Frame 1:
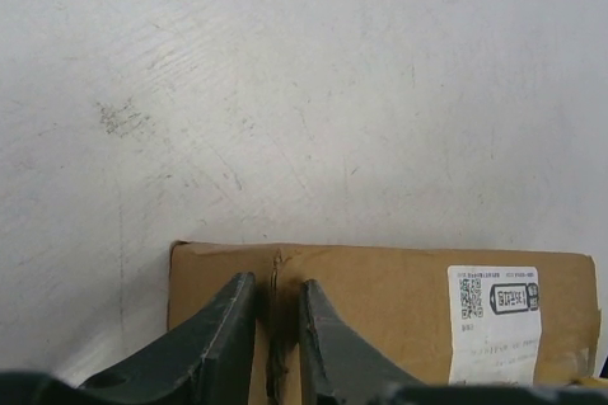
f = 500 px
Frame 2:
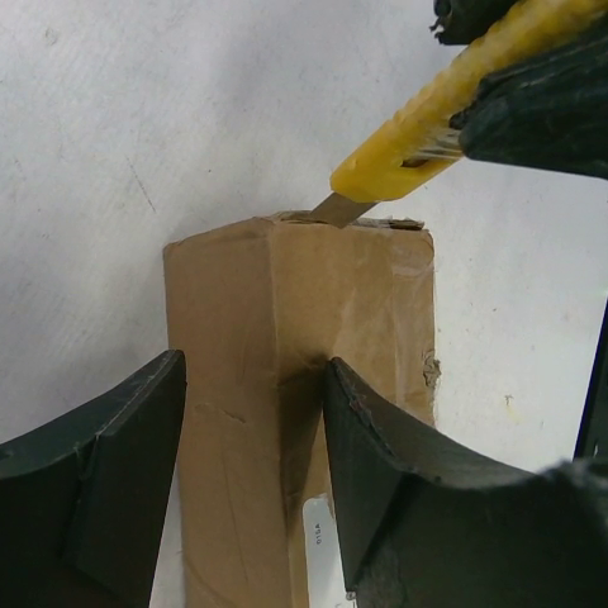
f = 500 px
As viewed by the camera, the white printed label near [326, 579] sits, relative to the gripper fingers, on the right.
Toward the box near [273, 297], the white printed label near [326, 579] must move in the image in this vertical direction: up.
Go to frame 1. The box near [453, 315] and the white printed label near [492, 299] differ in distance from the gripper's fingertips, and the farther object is the white printed label.
